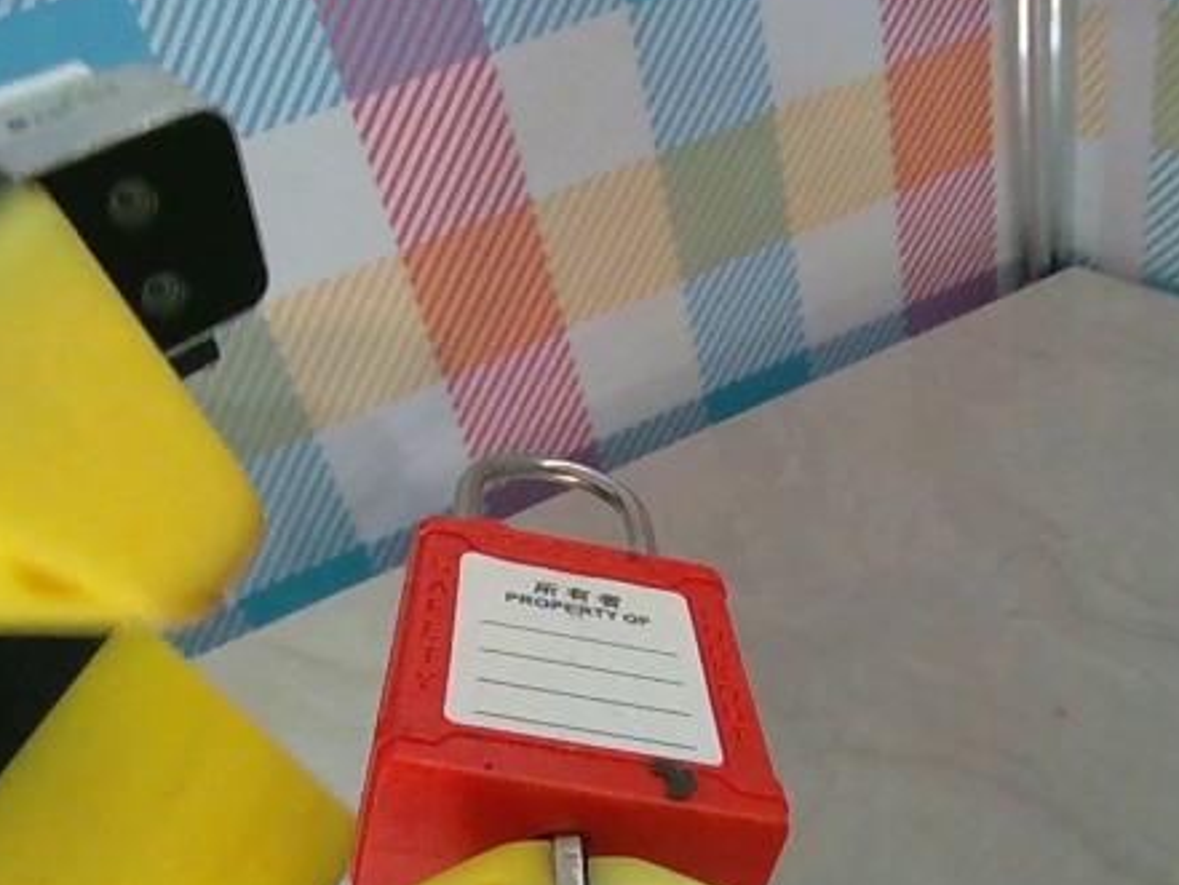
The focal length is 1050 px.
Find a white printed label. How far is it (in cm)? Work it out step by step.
Pixel: (560, 653)
Edge pixels: (454, 637), (705, 677)
Size in pixels = √((705 - 454)² + (677 - 637)²) = 254 px
Actual size ≈ 2.6 cm
Depth = focal length × actual size / size in pixels = 1050 × 2.6 / 254 = 10.7 cm
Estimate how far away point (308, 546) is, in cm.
68.3
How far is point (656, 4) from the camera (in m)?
0.617
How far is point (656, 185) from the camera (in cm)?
66.7
